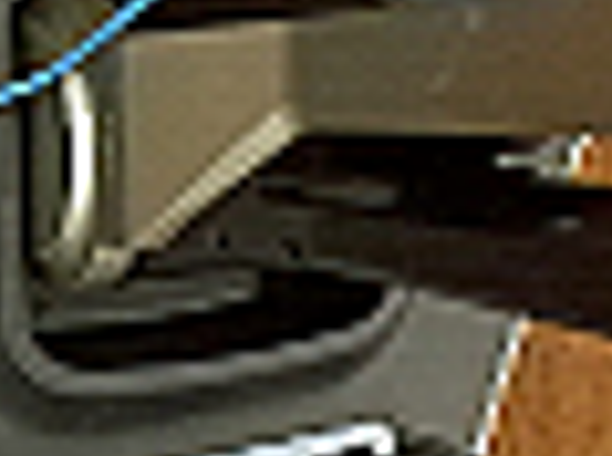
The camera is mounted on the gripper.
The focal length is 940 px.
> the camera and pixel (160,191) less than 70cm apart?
yes
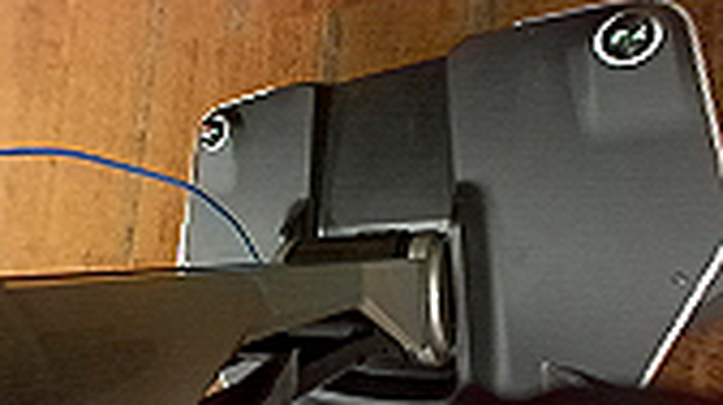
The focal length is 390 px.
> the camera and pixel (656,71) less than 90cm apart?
yes
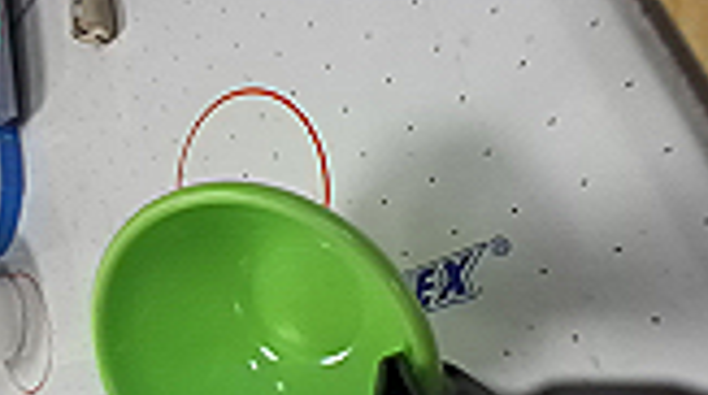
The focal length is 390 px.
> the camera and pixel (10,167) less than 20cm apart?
no
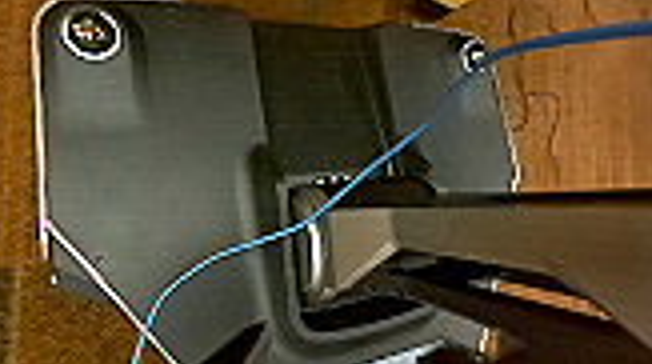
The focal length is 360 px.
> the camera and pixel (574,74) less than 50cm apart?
no
